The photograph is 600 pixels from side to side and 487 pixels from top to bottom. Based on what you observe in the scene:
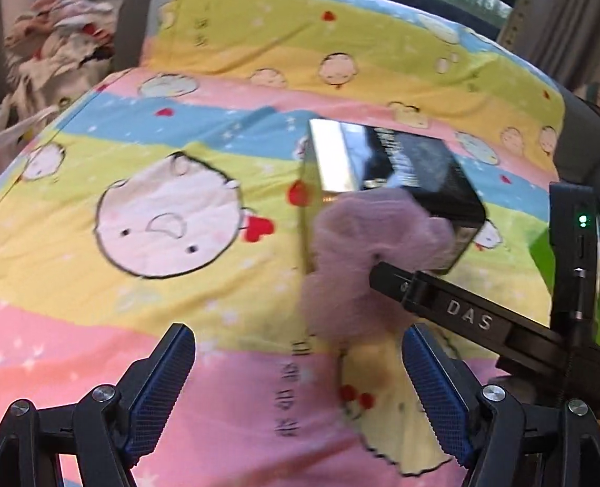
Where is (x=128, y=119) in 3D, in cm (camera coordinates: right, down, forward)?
(-23.3, -16.8, 37.4)

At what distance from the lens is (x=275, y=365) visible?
0.733 feet

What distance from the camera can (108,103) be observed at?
0.388 m

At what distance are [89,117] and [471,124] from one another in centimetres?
69.7

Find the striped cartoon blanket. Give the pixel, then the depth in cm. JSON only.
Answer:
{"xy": [145, 301], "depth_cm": 23.3}

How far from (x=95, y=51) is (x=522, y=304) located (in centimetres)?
83.9

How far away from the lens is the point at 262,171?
14.21 inches

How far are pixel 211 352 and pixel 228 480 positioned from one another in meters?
0.094

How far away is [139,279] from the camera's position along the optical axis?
24.4 centimetres

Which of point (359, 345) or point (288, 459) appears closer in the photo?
point (288, 459)

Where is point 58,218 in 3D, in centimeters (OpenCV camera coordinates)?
(-23.7, -2.4, 25.4)

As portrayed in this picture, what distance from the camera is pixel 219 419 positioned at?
0.187 m

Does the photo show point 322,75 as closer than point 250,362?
No

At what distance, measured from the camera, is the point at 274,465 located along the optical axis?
0.170 m

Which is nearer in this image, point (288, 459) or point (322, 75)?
point (288, 459)

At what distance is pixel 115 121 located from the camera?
365 mm

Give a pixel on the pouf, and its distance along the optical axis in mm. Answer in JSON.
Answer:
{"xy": [365, 270], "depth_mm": 204}

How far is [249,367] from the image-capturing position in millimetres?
218

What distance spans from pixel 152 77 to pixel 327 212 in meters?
0.459
